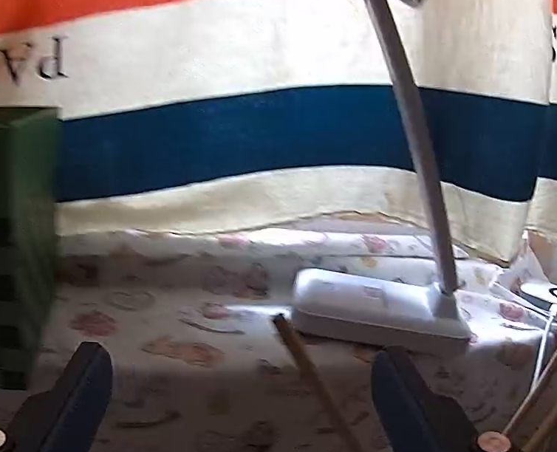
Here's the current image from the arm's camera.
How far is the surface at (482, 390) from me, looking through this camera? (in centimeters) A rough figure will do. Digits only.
33
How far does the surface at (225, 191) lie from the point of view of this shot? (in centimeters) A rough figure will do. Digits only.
35
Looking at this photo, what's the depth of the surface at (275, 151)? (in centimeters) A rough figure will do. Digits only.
35
